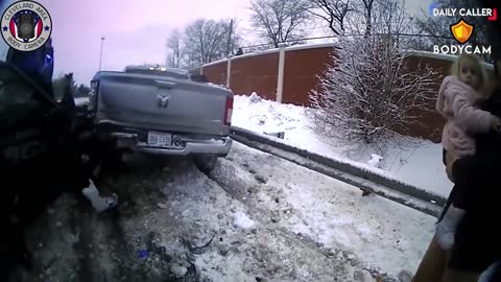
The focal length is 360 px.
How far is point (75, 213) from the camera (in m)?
4.63
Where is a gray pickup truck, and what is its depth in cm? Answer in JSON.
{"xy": [163, 113], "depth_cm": 473.5}
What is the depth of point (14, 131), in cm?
357.3
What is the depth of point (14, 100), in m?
3.59
